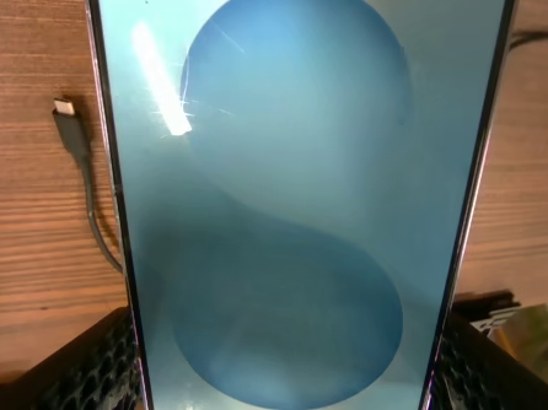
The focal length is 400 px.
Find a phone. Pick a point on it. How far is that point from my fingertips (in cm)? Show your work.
Where the fingertips would meet: pixel (283, 331), depth ≈ 9.5 cm
Phone: pixel (295, 80), depth ≈ 6.8 cm
Ahead = object depth - fingertip depth = 6.8 - 9.5 = -2.7 cm
Right of the fingertips ≈ 0.2 cm
Down from the fingertips ≈ -5.3 cm
Distance = √(ahead² + right² + down²) = √((-2.7)² + 0.2² + (-5.3)²) = 6.0 cm
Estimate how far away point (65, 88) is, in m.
0.173
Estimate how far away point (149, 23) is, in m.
0.065
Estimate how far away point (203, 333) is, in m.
0.089
